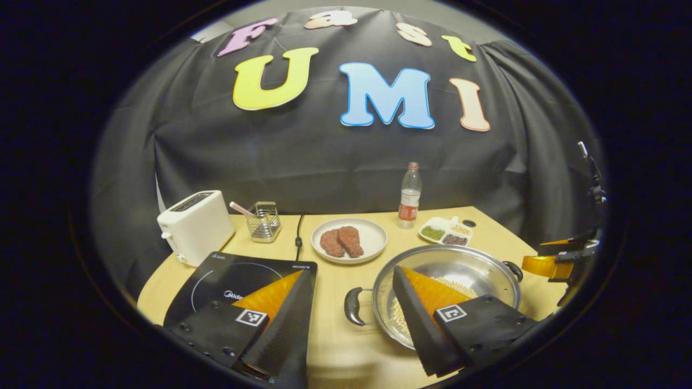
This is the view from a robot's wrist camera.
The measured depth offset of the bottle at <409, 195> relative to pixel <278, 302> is forty-two centimetres.
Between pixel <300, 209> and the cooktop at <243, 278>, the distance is forty-three centimetres.
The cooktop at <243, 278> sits twenty-seven centimetres from the camera.
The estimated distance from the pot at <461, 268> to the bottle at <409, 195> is twenty-nine centimetres.
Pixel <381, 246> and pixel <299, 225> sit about thirty centimetres from each other.
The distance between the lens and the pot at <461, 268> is thirty centimetres.
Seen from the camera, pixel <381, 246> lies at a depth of forty-four centimetres.
